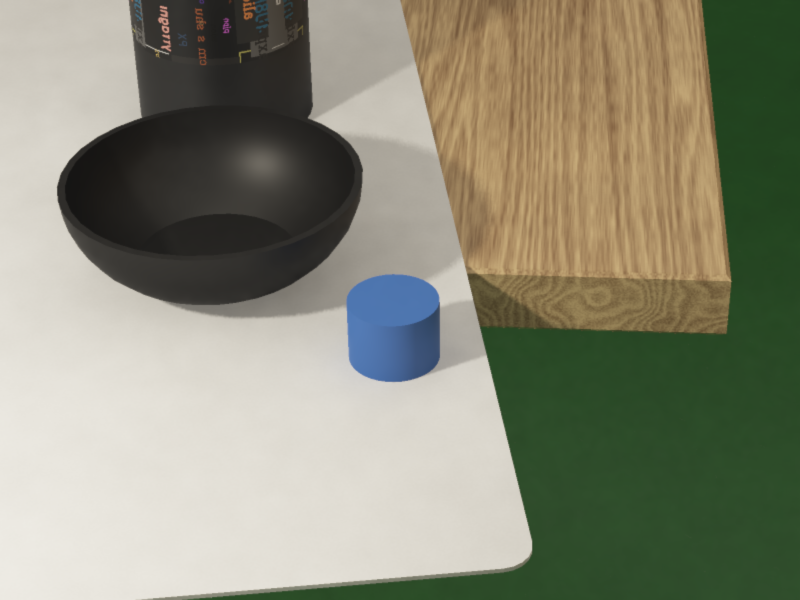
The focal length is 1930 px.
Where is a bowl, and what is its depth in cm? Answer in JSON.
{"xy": [211, 201], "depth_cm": 77.3}
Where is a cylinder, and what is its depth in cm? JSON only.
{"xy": [393, 327], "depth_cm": 66.9}
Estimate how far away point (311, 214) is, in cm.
75.7
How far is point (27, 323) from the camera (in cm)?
71.7
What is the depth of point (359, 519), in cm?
62.1
